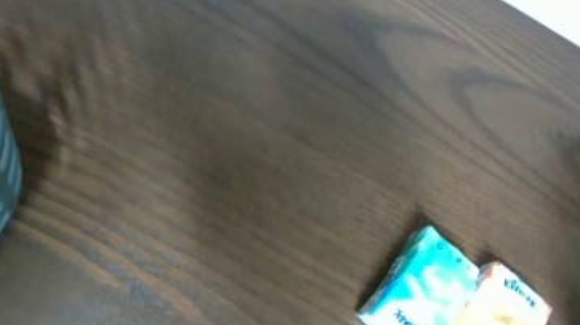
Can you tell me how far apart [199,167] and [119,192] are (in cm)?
5.3

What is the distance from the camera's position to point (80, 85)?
0.35 meters

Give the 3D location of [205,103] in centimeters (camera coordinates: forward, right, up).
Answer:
(36.5, -5.8, 4.0)

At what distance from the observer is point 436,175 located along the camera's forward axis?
0.39 meters

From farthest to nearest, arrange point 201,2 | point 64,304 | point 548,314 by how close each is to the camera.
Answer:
1. point 201,2
2. point 548,314
3. point 64,304

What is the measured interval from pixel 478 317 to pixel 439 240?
0.187 feet

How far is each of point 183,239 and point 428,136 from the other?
19.9 centimetres

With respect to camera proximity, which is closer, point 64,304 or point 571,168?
point 64,304

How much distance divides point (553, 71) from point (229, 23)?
0.28m

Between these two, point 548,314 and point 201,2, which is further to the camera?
point 201,2

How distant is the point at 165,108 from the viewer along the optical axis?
1.170 feet

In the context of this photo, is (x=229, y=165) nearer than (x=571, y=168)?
Yes

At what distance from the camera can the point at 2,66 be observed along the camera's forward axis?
1.111ft

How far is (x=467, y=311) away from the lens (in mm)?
330

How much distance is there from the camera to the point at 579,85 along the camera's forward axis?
453 mm

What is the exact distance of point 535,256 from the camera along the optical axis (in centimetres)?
39.0

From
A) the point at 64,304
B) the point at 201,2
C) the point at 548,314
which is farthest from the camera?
the point at 201,2

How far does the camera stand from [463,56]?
16.97 inches

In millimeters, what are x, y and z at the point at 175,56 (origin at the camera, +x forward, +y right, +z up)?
(370, -79, 72)

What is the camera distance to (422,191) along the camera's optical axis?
38.3 cm

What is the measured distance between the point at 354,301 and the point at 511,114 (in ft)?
0.68

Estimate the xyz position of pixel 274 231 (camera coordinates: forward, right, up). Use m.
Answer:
(0.347, -0.010, -0.046)

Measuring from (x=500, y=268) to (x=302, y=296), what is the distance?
0.456 ft
